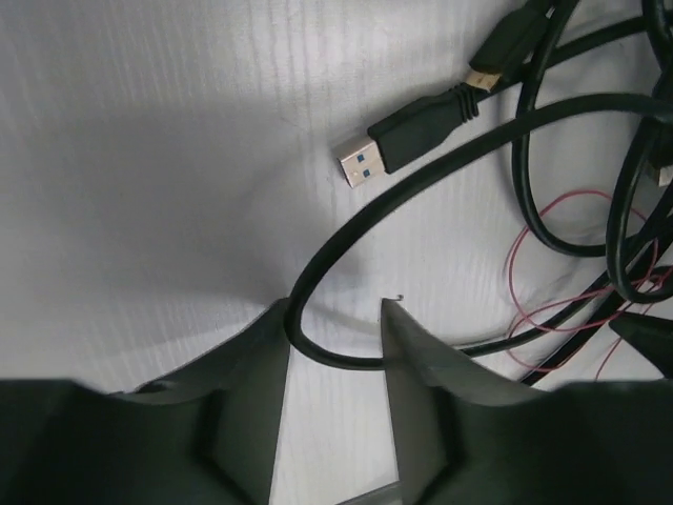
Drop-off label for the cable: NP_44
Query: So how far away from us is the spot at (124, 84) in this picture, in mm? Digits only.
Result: 110
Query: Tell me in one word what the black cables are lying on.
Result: Table
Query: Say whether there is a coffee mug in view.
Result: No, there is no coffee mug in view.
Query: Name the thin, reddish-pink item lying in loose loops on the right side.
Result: a thin wire or thread
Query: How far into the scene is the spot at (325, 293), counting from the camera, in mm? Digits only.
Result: 163
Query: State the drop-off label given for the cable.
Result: NP_44
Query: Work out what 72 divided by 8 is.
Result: 72 divided by 8 is 9.
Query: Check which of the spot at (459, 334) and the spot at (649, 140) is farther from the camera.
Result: spot at (459, 334)
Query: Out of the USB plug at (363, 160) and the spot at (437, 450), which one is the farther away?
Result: USB plug at (363, 160)
